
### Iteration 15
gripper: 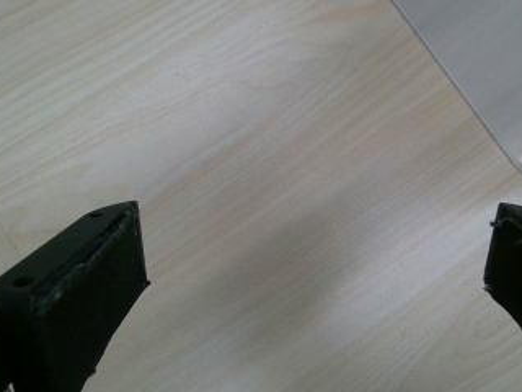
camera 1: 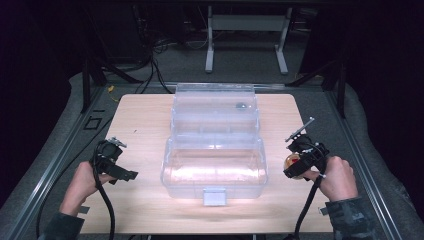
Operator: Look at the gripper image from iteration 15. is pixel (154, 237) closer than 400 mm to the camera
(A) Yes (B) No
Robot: A

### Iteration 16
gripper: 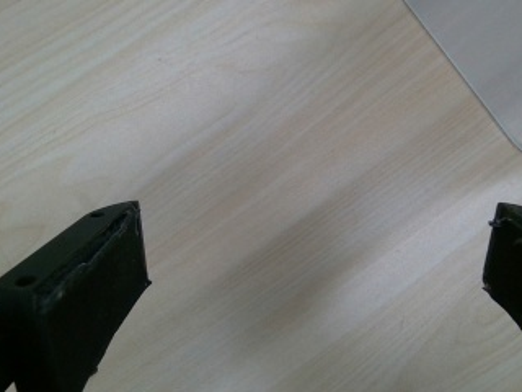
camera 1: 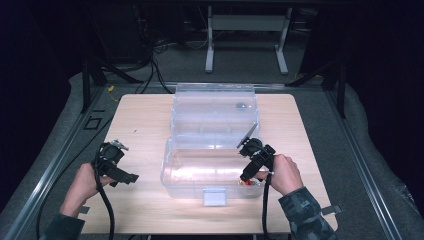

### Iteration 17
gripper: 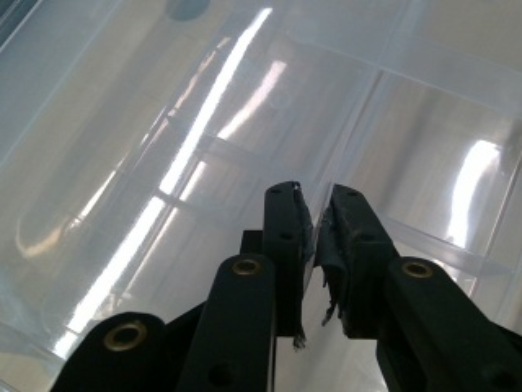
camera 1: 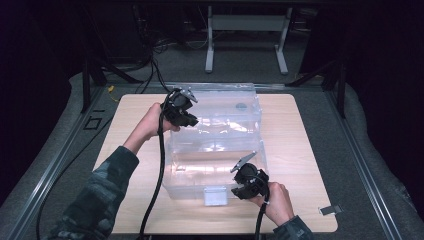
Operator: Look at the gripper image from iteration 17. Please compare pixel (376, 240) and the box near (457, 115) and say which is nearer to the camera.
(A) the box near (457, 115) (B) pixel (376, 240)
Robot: B
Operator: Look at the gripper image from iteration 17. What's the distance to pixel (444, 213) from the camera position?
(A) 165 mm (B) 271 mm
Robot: B
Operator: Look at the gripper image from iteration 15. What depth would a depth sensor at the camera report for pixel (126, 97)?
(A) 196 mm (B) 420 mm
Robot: A
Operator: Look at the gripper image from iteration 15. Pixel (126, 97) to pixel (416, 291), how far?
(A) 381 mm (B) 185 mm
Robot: B
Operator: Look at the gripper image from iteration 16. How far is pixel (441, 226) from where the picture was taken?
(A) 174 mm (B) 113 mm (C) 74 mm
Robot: A
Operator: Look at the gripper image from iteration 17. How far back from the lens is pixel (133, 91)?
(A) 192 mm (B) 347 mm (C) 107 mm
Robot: B
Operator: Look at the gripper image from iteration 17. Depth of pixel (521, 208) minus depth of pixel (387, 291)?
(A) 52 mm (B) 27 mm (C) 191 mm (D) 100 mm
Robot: C
